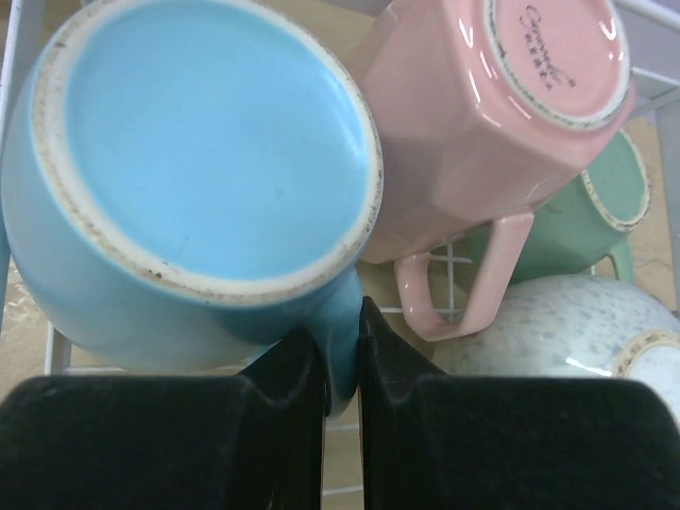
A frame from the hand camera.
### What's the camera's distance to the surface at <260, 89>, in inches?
~2.7 inches

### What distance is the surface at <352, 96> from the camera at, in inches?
~3.0 inches

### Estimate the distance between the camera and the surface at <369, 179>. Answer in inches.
~3.1 inches

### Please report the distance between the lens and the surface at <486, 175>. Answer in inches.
~4.2 inches

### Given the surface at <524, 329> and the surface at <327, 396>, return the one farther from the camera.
the surface at <524, 329>

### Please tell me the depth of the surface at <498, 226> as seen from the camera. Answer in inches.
~4.9 inches

